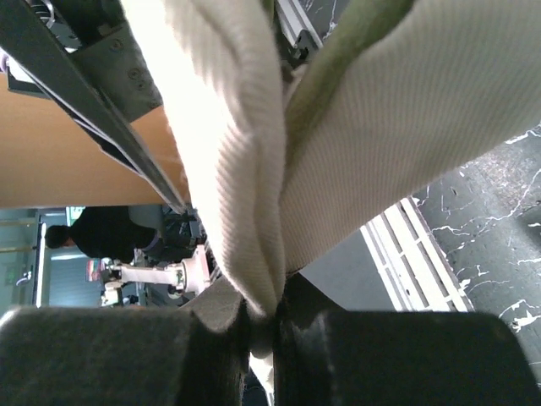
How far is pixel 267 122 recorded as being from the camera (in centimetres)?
6.4

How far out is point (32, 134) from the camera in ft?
3.569

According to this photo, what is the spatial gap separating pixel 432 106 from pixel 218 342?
2.89 inches

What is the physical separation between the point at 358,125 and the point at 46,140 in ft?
4.310

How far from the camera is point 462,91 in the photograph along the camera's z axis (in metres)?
0.078

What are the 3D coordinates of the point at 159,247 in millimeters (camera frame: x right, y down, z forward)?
(-1008, 367, 2986)

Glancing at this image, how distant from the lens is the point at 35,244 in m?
3.448

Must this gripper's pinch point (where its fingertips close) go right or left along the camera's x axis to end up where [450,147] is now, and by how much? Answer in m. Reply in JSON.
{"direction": "right", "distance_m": 0.051}

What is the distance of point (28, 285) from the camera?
327.0 centimetres

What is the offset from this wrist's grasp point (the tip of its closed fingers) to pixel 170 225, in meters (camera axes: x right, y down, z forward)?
(-0.962, 0.160, 3.026)

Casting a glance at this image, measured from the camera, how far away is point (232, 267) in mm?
78

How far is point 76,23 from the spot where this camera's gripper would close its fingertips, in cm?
14.6

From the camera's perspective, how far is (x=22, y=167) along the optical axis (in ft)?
3.778

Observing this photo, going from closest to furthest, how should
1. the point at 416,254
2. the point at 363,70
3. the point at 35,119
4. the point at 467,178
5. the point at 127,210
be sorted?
1. the point at 363,70
2. the point at 467,178
3. the point at 416,254
4. the point at 35,119
5. the point at 127,210

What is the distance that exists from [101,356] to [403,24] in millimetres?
80

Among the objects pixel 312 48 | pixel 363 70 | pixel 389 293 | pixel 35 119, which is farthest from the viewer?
pixel 35 119

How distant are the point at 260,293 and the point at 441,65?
69mm

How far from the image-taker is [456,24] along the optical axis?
0.226 feet

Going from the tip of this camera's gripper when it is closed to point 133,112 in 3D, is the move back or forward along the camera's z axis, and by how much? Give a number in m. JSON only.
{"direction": "forward", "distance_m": 0.048}

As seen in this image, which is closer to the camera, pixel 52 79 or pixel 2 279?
pixel 52 79

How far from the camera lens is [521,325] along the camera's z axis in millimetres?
282

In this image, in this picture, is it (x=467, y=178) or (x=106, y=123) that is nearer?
(x=106, y=123)

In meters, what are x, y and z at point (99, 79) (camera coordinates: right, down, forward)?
(-0.091, -0.068, 0.174)

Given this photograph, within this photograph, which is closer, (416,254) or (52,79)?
(52,79)

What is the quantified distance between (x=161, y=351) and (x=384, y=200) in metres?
0.084

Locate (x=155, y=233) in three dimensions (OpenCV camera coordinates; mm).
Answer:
(-996, 226, 2844)

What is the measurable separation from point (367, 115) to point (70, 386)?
0.079 metres
